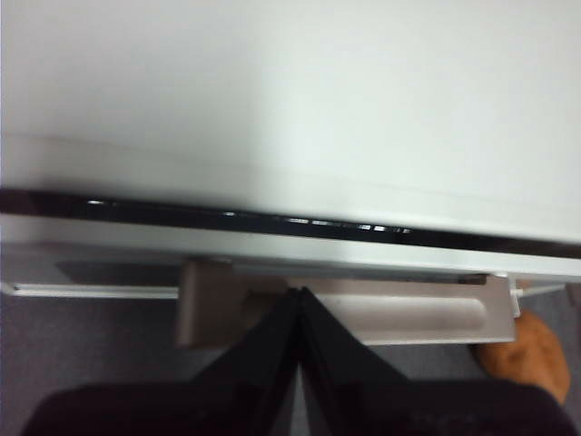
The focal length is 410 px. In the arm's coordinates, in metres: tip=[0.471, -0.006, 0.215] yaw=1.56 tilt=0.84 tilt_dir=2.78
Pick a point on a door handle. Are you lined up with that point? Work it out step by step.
Door handle: at (363, 313)
Going straight down, the gripper lands at: (300, 317)
Offset right in the picture ≈ 0.029 m
Offset up in the picture ≈ 0.005 m
Picture right, in the arm's axes = (cos(yaw), sin(yaw)) = (cos(1.56), sin(1.56)) = (0.011, 1.000)
Picture up, in the arm's axes = (-sin(yaw), cos(yaw)) = (-1.000, 0.011)
Move = offset right · picture right + offset up · picture up = 0.029 · (0.011, 1.000) + 0.005 · (-1.000, 0.011) = (-0.005, 0.029) m
New position = tip + move = (0.471, -0.006) + (-0.005, 0.029) = (0.466, 0.023) m
Distance to move = √((-0.005)² + 0.029²) = 0.029 m
Lined up (within 0.02 m)? 0.029 ≥ 0.02, so no
